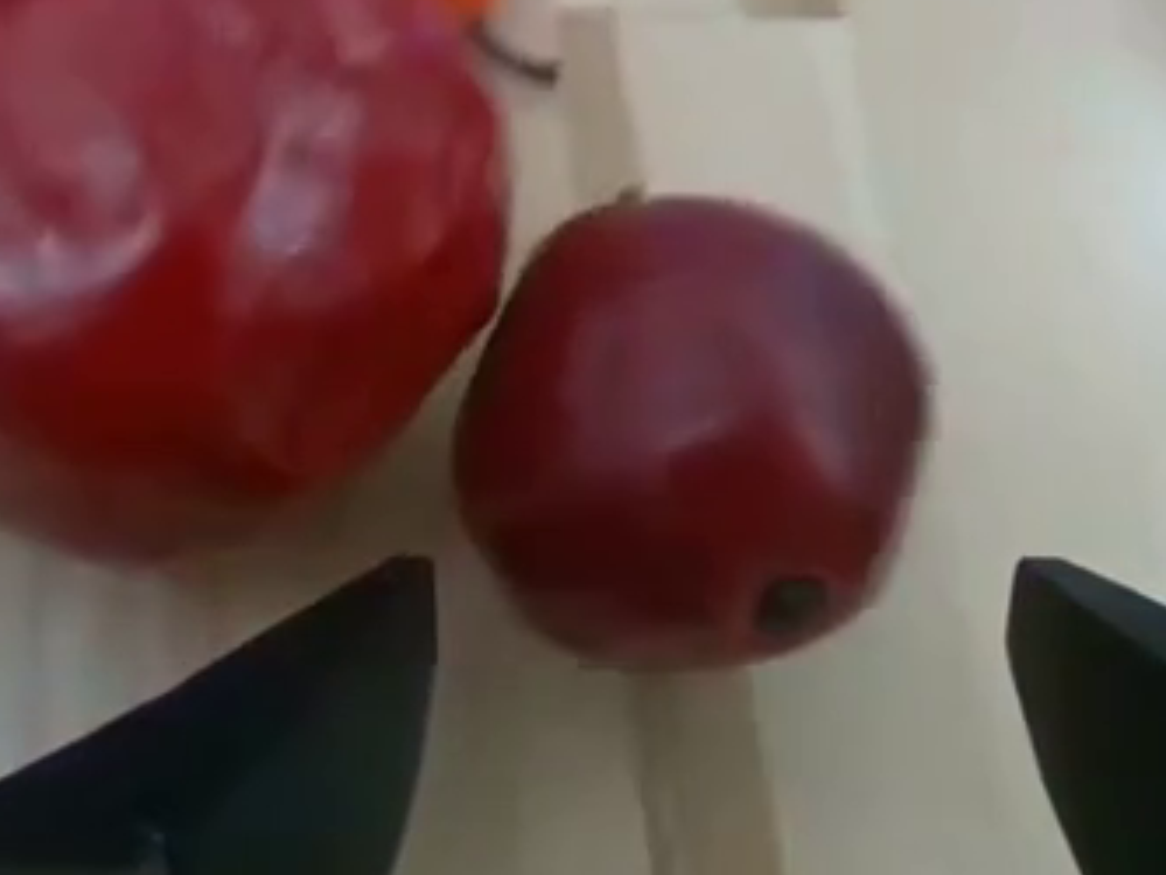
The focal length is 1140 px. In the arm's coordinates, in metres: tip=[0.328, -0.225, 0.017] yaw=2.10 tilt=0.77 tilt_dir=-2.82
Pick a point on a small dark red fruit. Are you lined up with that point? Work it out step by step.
Small dark red fruit: at (688, 435)
Where the gripper would land, going straight down: (746, 608)
Gap right in the picture ≈ -0.011 m
Gap up in the picture ≈ 0.009 m
Picture right, in the arm's axes = (cos(yaw), sin(yaw)) = (cos(2.10), sin(2.10)) = (-0.505, 0.863)
Picture up, in the arm's axes = (-sin(yaw), cos(yaw)) = (-0.863, -0.505)
Move = gap right × picture right + gap up × picture up = -0.011 × (-0.505, 0.863) + 0.009 × (-0.863, -0.505) = (-0.002, -0.014) m
New position = tip + move = (0.328, -0.225) + (-0.002, -0.014) = (0.326, -0.239) m
Length of the move = √((-0.002)² + (-0.014)²) = 0.014 m
Lined up (within 0.02 m)? 0.014 < 0.02, so yes
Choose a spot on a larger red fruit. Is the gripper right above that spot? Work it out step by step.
Larger red fruit: at (113, 169)
Where the gripper would land, going straight down: (746, 608)
Gap right in the picture ≈ -0.055 m
Gap up in the picture ≈ 0.022 m
Picture right, in the arm's axes = (cos(yaw), sin(yaw)) = (cos(2.10), sin(2.10)) = (-0.505, 0.863)
Picture up, in the arm's axes = (-sin(yaw), cos(yaw)) = (-0.863, -0.505)
Move = gap right × picture right + gap up × picture up = -0.055 × (-0.505, 0.863) + 0.022 × (-0.863, -0.505) = (0.009, -0.059) m
New position = tip + move = (0.328, -0.225) + (0.009, -0.059) = (0.337, -0.284) m
Length of the move = √(0.009² + (-0.059)²) = 0.060 m
Lined up (within 0.02 m)? 0.060 ≥ 0.02, so no
